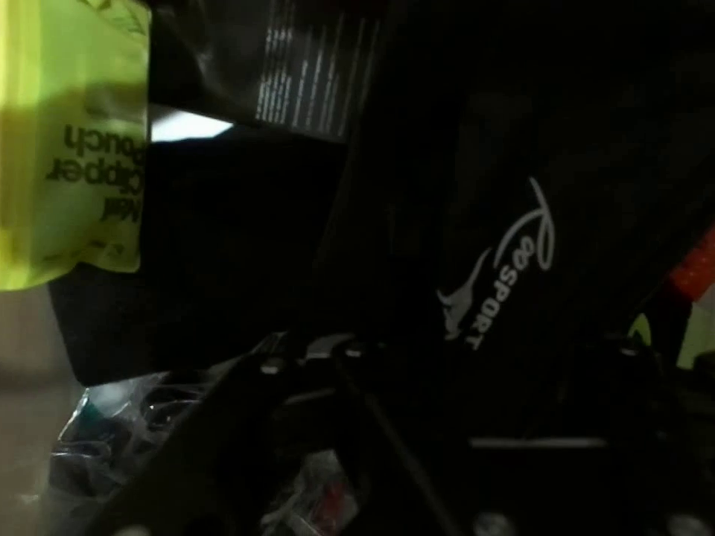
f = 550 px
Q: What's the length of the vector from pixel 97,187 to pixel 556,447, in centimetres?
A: 15.1
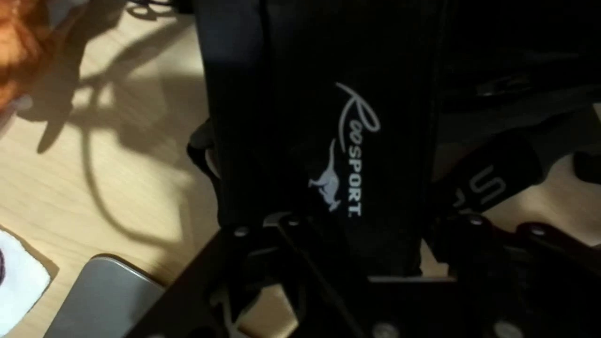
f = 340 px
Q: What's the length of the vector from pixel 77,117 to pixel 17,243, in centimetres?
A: 10.7
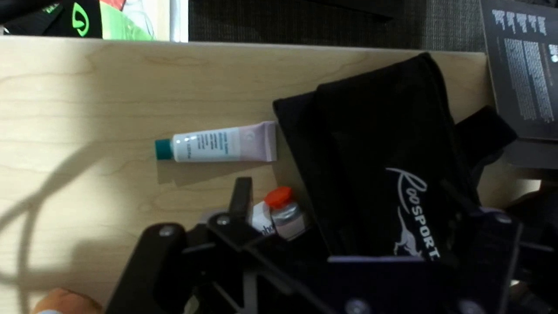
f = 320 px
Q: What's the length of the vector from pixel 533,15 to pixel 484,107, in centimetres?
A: 11.0
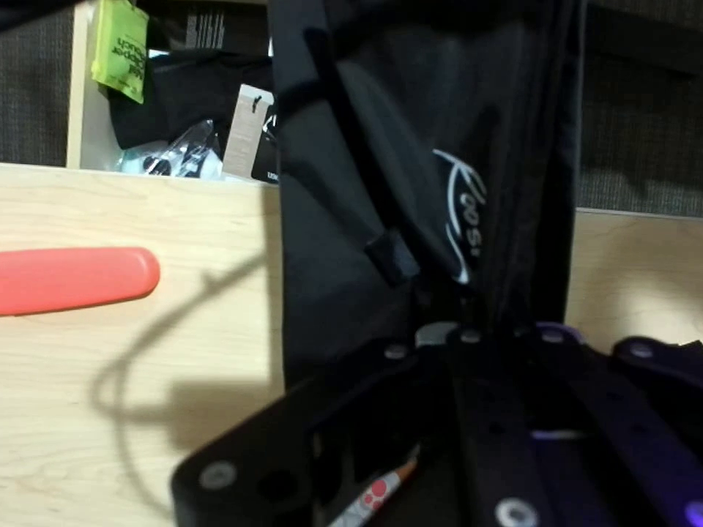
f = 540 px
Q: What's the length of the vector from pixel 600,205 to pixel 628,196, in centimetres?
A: 6.1
